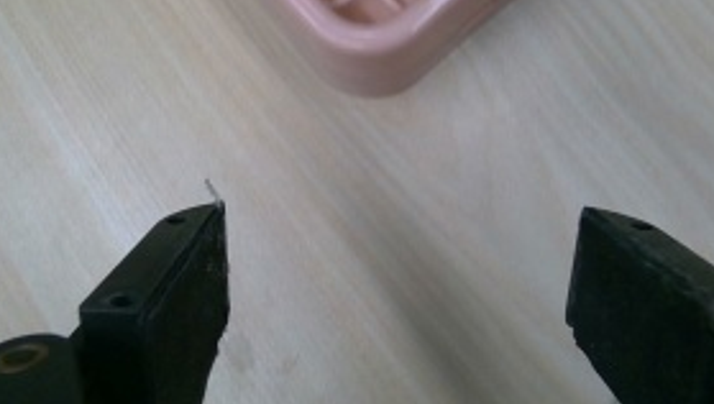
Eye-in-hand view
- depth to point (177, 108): 6.9 in
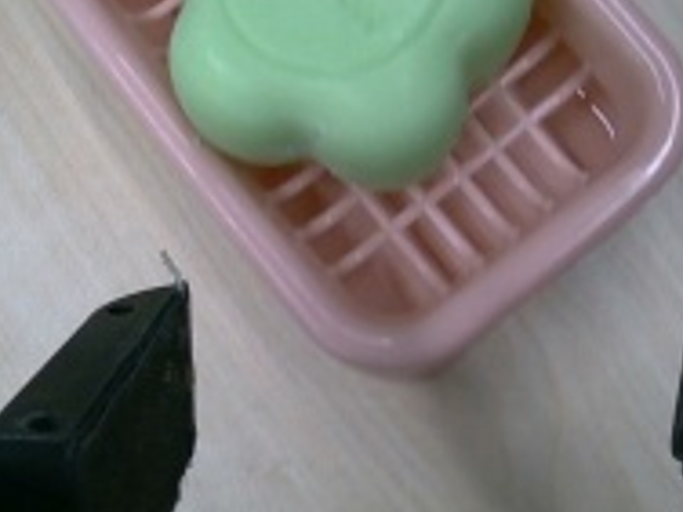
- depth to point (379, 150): 5.1 in
